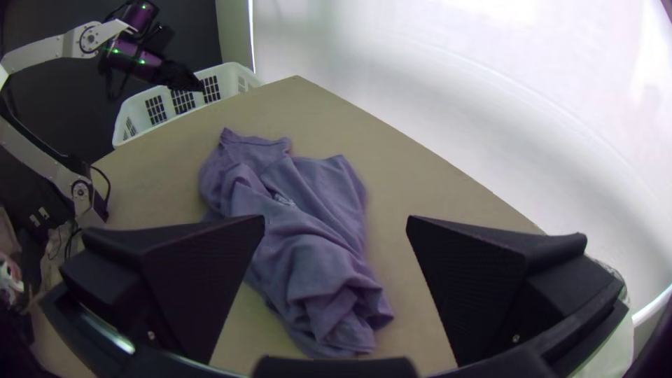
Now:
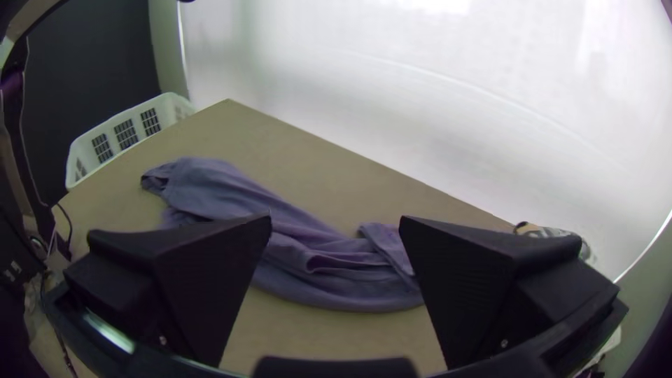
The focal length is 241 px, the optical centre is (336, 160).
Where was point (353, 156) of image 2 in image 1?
[426, 154]
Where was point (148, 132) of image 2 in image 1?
[207, 99]
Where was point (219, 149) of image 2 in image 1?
[286, 125]
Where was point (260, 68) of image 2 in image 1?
[336, 48]
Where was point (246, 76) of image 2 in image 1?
[319, 55]
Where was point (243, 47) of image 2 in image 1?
[320, 24]
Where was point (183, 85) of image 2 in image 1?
[249, 55]
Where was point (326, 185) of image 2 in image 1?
[398, 180]
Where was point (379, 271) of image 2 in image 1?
hidden
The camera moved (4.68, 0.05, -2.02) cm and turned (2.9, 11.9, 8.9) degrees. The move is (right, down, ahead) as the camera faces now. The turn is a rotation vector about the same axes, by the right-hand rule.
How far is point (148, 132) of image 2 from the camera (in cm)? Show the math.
In image 1: (207, 99)
Lens distortion: too large to triangulate
Depth ≈ 84.6 cm
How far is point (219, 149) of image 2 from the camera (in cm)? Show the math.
In image 1: (286, 125)
Lens distortion: too large to triangulate
Depth ≈ 52.9 cm
